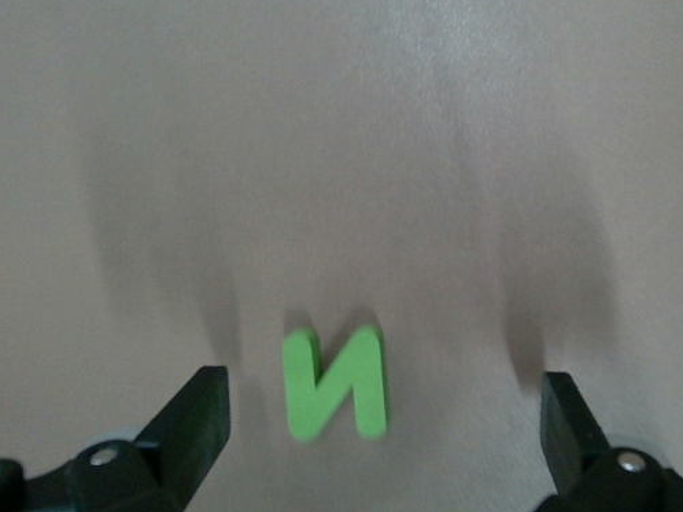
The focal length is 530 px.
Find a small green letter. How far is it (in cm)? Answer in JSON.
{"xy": [316, 394], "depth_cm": 16.1}
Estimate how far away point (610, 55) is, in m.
0.158
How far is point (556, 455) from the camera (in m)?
0.132
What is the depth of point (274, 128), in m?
0.166
